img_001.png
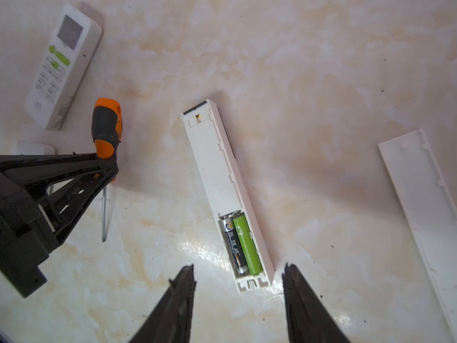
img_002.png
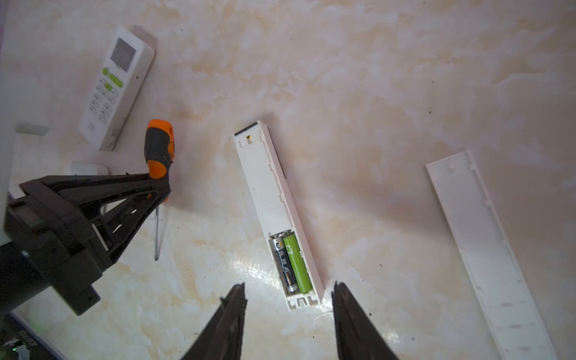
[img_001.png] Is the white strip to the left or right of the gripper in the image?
Right
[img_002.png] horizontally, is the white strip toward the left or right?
Right
